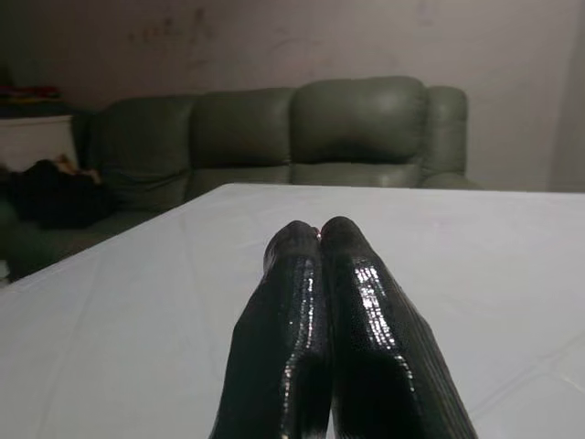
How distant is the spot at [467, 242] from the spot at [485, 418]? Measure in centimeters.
28.3 cm.
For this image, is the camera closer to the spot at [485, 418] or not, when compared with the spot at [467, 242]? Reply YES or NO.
YES.
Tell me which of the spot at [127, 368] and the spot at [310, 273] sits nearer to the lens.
The spot at [310, 273].
